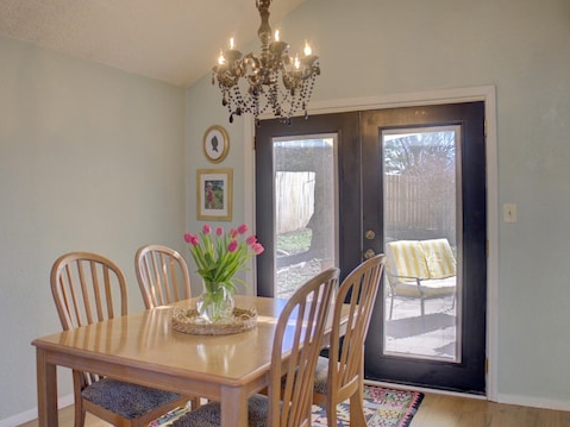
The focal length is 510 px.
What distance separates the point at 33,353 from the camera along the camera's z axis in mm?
2897

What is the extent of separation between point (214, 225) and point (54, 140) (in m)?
1.39

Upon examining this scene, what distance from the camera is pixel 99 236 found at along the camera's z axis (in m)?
3.33

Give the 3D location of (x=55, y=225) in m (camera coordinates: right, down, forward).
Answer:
(-1.38, 0.07, 3.03)

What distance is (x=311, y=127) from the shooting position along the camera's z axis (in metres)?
3.61

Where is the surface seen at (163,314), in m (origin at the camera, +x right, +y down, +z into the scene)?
(-0.57, 0.47, 2.37)

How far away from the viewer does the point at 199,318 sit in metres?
2.11

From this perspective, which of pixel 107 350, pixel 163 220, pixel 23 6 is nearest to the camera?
pixel 107 350

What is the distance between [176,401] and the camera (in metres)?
2.11

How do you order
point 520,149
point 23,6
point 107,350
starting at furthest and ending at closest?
point 520,149 → point 23,6 → point 107,350

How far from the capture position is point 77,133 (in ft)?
10.4

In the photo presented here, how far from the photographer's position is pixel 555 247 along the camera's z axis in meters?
3.00

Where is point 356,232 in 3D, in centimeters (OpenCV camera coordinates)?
(48, 13, 347)

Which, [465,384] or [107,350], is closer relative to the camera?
[107,350]

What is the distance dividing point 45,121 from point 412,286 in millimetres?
2490

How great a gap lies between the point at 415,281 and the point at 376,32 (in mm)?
1670

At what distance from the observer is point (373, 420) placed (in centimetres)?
285

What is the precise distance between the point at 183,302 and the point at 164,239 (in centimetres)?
138

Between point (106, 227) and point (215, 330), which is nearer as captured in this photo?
point (215, 330)

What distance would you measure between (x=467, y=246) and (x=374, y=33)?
1525 millimetres

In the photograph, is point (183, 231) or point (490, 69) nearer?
point (490, 69)

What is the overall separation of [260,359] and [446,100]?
223cm

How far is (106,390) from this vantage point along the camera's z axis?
2.09 meters
